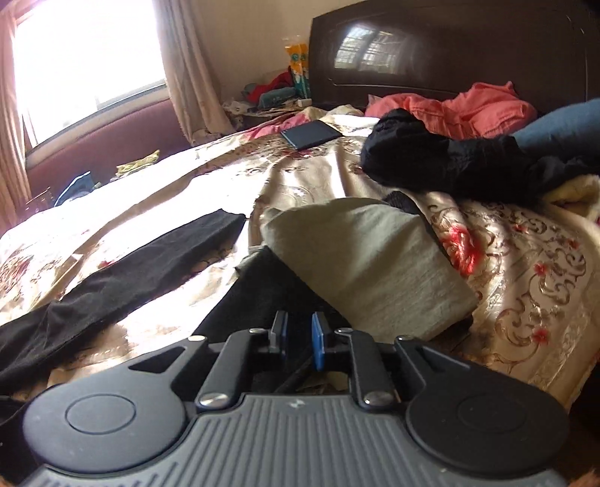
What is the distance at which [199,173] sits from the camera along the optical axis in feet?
2.442

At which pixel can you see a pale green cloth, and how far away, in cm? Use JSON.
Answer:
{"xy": [368, 270], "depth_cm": 27.1}

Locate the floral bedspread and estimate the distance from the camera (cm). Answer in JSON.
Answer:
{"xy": [525, 285], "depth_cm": 25.5}

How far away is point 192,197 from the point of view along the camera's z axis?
0.638 meters

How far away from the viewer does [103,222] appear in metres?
0.660

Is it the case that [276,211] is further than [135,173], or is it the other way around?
[135,173]

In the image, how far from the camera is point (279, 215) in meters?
0.290

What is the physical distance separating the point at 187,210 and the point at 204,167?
22.4 centimetres

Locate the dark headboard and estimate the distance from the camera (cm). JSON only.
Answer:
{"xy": [450, 49], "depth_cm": 61.5}

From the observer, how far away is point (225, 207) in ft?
1.824

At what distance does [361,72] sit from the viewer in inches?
39.67

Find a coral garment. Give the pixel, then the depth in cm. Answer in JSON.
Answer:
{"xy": [473, 105], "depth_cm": 55.6}

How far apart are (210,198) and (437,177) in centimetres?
47.9

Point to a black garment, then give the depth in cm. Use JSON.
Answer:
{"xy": [431, 165], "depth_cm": 42.5}

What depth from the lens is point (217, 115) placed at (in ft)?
6.055

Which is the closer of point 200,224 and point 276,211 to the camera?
point 276,211

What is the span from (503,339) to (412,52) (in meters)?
0.976

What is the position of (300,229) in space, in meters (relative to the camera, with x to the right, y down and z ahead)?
(0.005, -0.021, 0.293)

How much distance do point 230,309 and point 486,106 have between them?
0.749 meters

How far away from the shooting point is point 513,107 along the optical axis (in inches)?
17.46

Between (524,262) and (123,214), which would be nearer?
(524,262)

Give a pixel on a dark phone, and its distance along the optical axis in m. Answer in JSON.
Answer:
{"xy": [311, 135], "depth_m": 0.879}

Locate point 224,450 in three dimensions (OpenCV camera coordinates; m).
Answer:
(-0.013, 0.036, 0.039)
